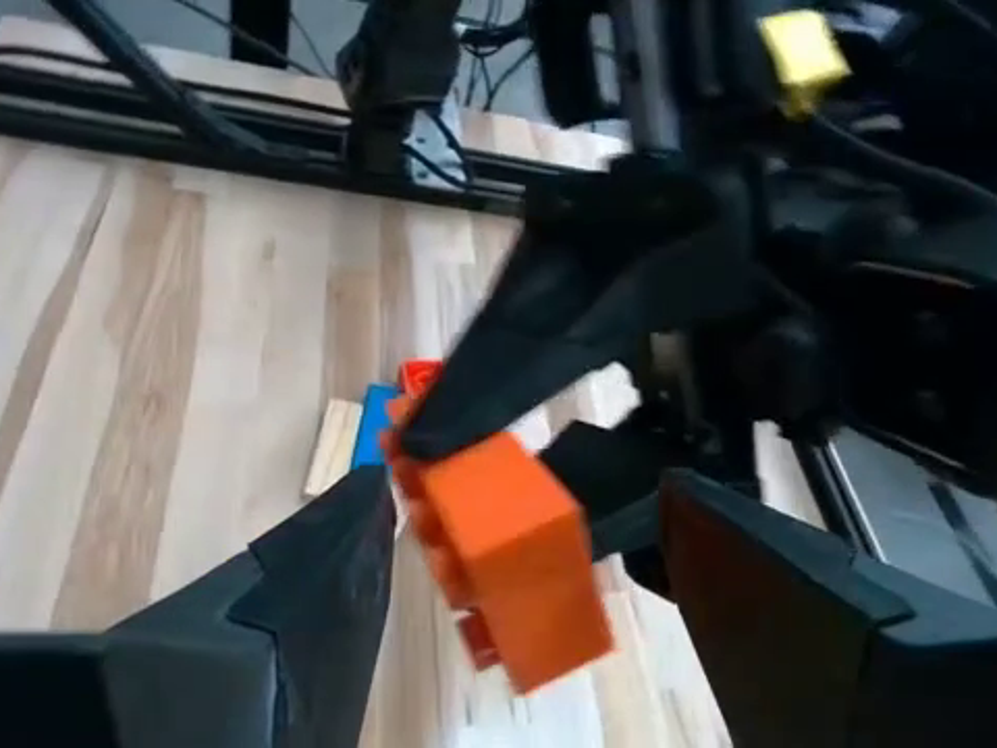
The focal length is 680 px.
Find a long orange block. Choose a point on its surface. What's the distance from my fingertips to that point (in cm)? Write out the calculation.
Where the fingertips would meet: pixel (538, 494), depth ≈ 10.9 cm
Long orange block: pixel (493, 510), depth ≈ 10.7 cm
Ahead = object depth - fingertip depth = 10.7 - 10.9 = -0.2 cm
Right of the fingertips ≈ -0.7 cm
Down from the fingertips ≈ 0.2 cm
Distance = √(ahead² + right² + down²) = √((-0.2)² + (-0.7)² + 0.2²) = 0.8 cm
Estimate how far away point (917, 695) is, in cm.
5.4
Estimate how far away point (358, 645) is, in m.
0.09
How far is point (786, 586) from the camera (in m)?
0.07
